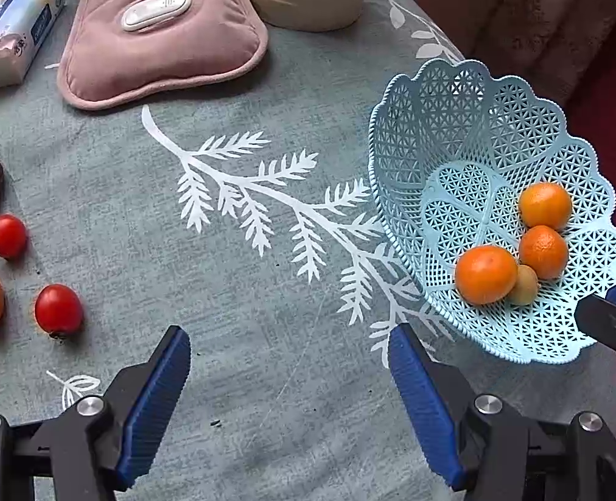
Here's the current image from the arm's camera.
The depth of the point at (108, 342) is 189 millimetres.
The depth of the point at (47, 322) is 168 millimetres.
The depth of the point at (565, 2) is 508 millimetres.
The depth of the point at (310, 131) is 257 millimetres.
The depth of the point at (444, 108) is 255 millimetres.
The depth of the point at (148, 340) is 194 millimetres.
